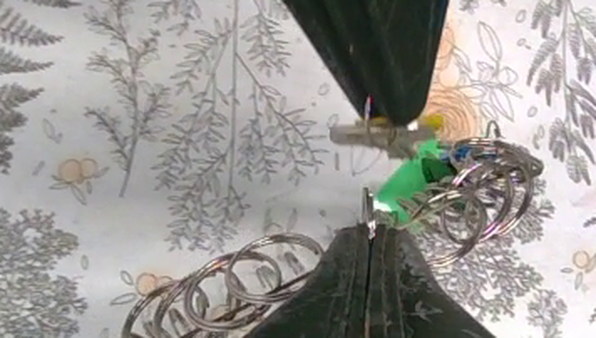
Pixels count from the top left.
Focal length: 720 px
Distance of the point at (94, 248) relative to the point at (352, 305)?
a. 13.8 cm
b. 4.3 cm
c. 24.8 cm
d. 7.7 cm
c
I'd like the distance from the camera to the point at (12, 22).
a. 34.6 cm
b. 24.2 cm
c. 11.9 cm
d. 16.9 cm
a
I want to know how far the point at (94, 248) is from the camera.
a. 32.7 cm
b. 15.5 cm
a
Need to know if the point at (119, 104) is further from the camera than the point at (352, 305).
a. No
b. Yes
b
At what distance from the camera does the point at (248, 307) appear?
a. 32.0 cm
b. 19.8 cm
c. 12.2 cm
a
